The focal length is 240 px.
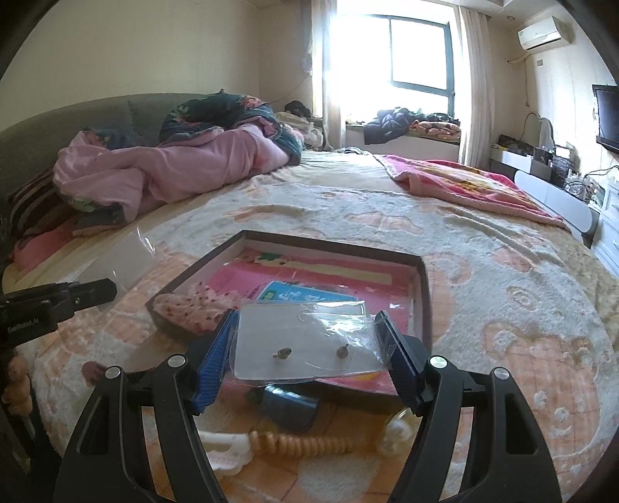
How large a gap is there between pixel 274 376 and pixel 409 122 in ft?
9.74

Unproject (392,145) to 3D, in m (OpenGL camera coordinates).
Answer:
(0.976, 1.250, -2.400)

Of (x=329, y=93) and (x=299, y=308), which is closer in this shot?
(x=299, y=308)

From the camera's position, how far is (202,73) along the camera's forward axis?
5.033 feet

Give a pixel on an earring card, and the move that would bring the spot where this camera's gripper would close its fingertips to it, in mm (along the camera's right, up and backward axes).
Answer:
(306, 344), offset (-1, -1, 35)

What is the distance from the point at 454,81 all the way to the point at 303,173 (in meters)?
3.08

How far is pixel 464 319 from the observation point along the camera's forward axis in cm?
25.1

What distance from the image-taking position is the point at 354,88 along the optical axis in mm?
2562

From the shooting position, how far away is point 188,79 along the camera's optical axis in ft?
4.68

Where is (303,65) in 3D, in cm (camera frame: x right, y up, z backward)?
(-4.6, 223.0, -216.4)

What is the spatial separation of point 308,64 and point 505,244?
2812 millimetres

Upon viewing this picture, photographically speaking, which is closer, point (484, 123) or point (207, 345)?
point (207, 345)

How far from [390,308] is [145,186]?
78.4 cm

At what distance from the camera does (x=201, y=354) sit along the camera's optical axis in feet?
0.25

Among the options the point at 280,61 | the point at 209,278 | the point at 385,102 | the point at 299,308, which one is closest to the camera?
the point at 299,308

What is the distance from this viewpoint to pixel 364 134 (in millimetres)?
2461

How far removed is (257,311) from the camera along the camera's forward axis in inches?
4.25

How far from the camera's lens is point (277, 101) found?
2473mm
